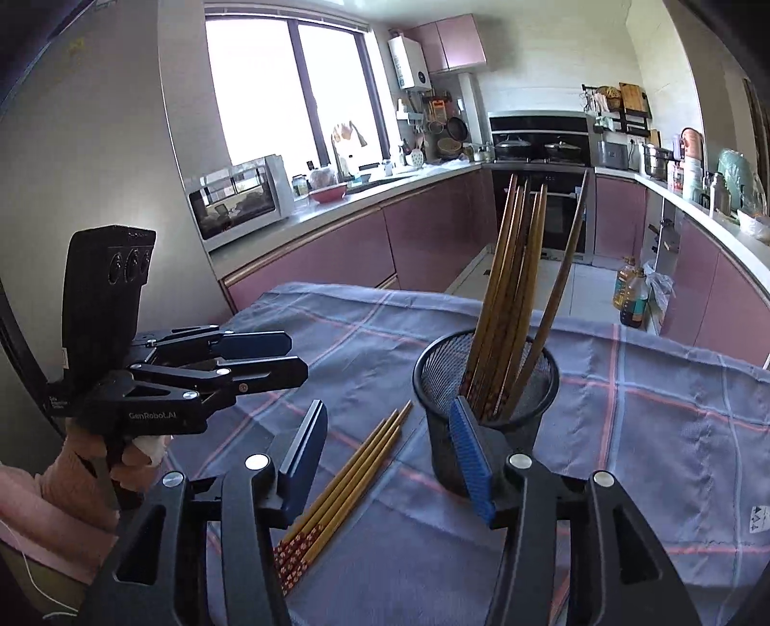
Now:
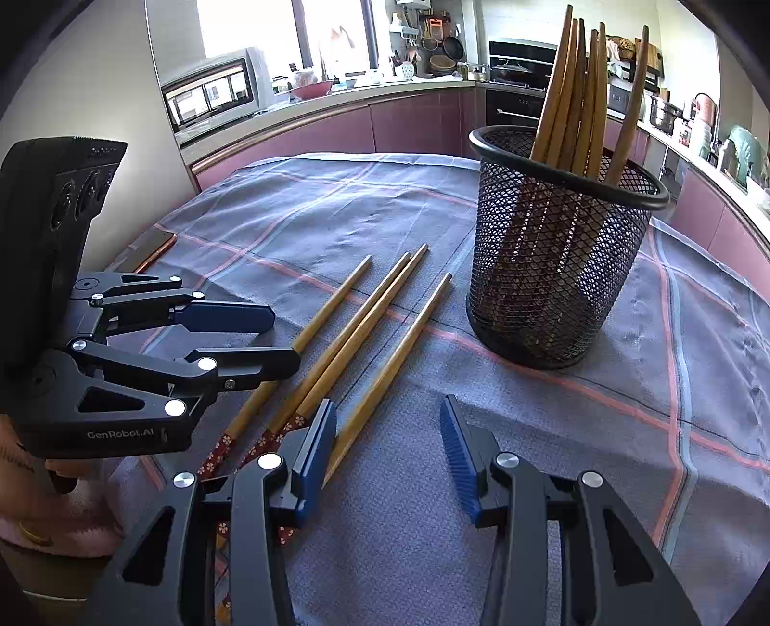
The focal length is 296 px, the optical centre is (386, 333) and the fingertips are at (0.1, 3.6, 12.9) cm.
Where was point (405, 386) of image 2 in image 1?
[382, 508]
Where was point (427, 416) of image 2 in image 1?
[395, 527]
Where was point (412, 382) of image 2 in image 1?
[387, 505]
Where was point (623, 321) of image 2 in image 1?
[557, 452]
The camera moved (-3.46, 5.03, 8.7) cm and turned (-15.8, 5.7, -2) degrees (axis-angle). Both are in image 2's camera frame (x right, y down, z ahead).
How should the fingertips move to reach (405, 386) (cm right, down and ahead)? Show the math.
Same point in image 1: (382, 508)
Lens distortion: significant, but it mostly cancels in the depth
With the camera's turn undone = (382, 508) rotated by (15.8, -5.7, 2) degrees = (350, 411)
Shift in x = 350 - 405 = -55 px
Pixels from centre = 350 - 386 = -36 px
Depth = (focal length * move right - pixels from centre * move ahead) / shift = (296 * (-3.46) - (-36) * 8.7) / (-55) = (-1024.16 - (-313.2)) / (-55) = -710.96 / (-55) = 12.9 cm
Right of the camera = (x - centre x) * depth / focal length = (405 - 386) * 12.9 / 296 = 0.8 cm
Down from the camera = (y - centre y) * depth / focal length = (386 - 333) * 12.9 / 296 = 2.3 cm
From the fingertips = (right, down, depth) - fingertips = (0.8, 2.3, 12.9) - (0.1, 3.6, 12.9) = (0.7, -1.3, 0.0) cm
Between the fingers? maybe
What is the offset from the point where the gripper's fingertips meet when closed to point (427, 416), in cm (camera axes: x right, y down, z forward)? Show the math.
Same point in image 1: (395, 527)
Lens distortion: significant, but it mostly cancels in the depth
With the camera's turn undone = (395, 527) rotated by (15.8, -5.7, 2) degrees = (361, 426)
Shift in x = 361 - 427 = -66 px
Pixels from centre = 361 - 386 = -25 px
Depth = (focal length * move right - pixels from centre * move ahead) / shift = (296 * (-3.46) - (-25) * 8.7) / (-66) = (-1024.16 - (-217.5)) / (-66) = -806.66 / (-66) = 12.2 cm
Right of the camera ~ 1.7 cm
Down from the camera ~ 3.6 cm
From the fingertips = (right, down, depth) - fingertips = (1.7, 3.6, 12.2) - (0.1, 3.6, 12.9) = (1.6, 0.0, -0.7) cm
Between the fingers? yes
